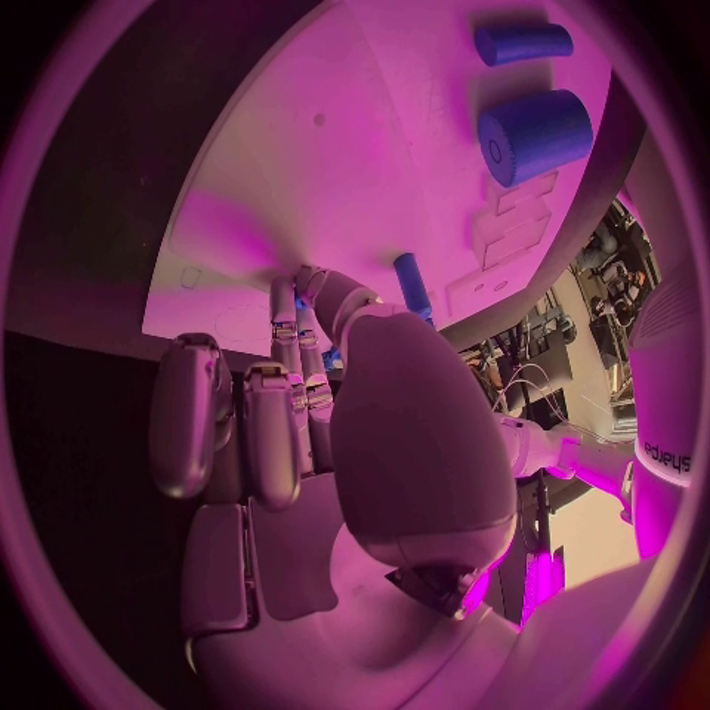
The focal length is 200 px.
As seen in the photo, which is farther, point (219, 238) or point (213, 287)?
point (213, 287)

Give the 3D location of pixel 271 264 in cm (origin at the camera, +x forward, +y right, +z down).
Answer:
(11.4, -4.9, -4.5)

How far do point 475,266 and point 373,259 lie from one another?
0.130 m

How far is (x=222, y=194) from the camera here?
6.7 cm

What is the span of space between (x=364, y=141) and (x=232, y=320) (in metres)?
0.152

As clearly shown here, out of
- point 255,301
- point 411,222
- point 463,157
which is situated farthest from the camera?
point 255,301

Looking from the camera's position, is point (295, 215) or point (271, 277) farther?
point (271, 277)

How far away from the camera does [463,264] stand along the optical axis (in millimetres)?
175

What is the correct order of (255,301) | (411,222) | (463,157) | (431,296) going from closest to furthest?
1. (463,157)
2. (411,222)
3. (255,301)
4. (431,296)

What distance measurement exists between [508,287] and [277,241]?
33.6 cm

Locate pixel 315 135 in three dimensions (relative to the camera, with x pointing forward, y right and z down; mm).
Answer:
(63, -14, -73)

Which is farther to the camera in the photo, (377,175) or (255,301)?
(255,301)

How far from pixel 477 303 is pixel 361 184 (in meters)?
0.265

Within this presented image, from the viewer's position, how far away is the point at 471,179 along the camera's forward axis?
93 mm

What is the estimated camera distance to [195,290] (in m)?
0.113

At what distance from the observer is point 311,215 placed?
0.314 feet

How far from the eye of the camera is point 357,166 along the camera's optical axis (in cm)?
8.0

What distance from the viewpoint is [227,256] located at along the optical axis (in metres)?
0.096

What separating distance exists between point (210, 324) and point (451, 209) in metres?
0.207

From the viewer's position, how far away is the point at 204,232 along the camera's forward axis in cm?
7.8

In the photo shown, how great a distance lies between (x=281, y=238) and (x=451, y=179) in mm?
105

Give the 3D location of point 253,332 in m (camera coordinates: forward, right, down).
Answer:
(0.187, -0.097, -0.018)

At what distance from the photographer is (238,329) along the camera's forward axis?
0.573ft
